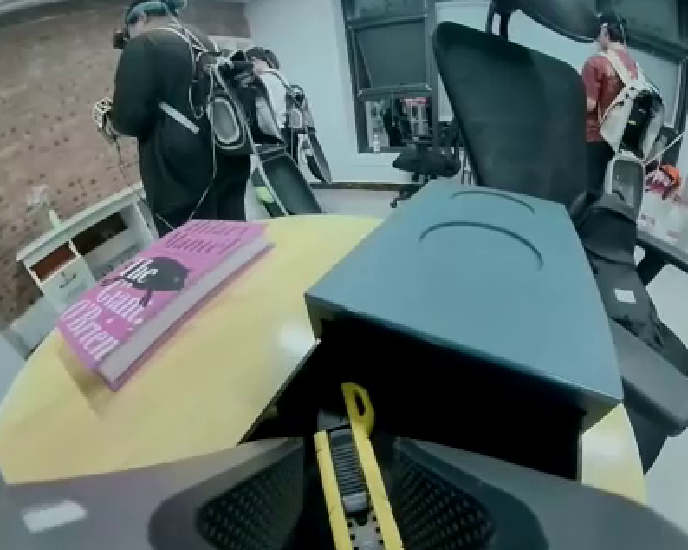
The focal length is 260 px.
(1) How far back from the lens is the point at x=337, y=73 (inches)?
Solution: About 100.1 inches.
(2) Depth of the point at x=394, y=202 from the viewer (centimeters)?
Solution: Depth: 254.7 centimeters.
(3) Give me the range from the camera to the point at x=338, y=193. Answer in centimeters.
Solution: Looks like 308.7 centimeters.
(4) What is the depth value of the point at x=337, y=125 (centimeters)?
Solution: The point at x=337, y=125 sits about 288.5 centimeters away.
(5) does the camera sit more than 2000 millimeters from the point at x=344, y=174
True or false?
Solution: true
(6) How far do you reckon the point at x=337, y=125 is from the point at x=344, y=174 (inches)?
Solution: Best guess: 22.8 inches.
